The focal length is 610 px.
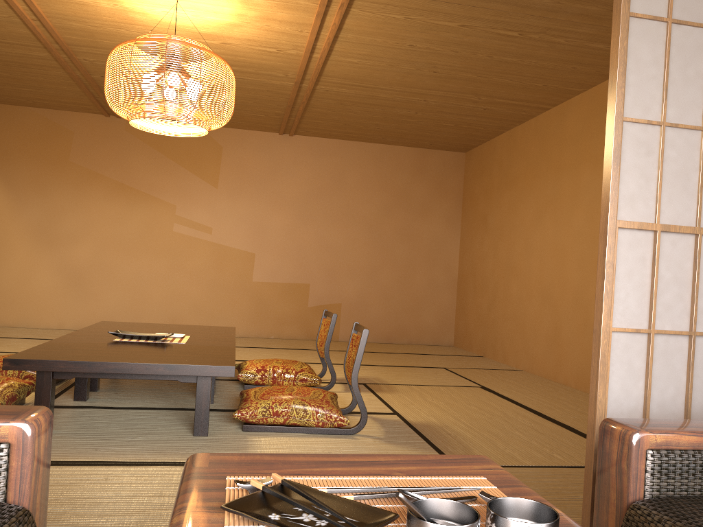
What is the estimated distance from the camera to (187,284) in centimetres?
722

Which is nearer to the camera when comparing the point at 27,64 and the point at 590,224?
the point at 590,224

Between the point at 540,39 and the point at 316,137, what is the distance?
3.77 meters

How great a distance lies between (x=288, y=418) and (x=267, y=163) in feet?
15.9

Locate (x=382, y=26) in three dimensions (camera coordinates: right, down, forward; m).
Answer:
(0.21, -1.68, 4.09)

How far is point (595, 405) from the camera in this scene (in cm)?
169

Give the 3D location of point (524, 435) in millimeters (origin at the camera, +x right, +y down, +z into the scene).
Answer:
(946, 872, 3322)

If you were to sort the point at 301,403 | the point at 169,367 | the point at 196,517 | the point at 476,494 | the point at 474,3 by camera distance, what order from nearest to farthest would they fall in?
the point at 196,517
the point at 476,494
the point at 169,367
the point at 301,403
the point at 474,3

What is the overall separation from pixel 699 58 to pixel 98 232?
615 cm

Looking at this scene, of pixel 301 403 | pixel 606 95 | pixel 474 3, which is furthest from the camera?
pixel 606 95

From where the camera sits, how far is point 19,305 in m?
6.89

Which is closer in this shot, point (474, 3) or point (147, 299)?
point (474, 3)

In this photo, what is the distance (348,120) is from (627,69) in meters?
3.88

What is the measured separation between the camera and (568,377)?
16.8 feet

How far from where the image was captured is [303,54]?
4.65 m

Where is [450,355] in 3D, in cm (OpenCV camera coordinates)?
(110, 89, 677)

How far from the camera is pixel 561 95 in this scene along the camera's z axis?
17.4 ft

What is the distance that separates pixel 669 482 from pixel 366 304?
21.0ft

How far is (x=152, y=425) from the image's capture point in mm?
3043

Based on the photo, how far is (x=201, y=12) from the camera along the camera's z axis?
4.05m

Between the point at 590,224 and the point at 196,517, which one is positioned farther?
the point at 590,224

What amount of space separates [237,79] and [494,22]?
2.46 metres

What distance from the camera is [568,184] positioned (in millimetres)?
5332
